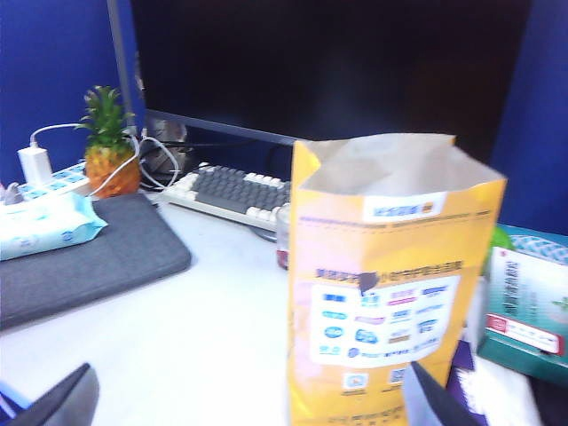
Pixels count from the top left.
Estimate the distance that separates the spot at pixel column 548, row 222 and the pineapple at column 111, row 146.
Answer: Around 31.5 inches, point to point.
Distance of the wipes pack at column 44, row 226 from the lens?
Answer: The depth is 24.6 inches.
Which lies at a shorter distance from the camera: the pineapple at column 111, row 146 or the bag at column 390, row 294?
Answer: The bag is closest.
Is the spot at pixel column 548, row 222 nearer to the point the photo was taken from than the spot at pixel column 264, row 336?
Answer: No.
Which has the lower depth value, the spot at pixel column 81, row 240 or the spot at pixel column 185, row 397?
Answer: The spot at pixel column 185, row 397, by the look of it.
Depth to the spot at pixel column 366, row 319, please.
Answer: Roughly 12.6 inches.
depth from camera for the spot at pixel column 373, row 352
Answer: Around 13.3 inches.
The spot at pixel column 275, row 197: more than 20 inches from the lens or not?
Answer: Yes.
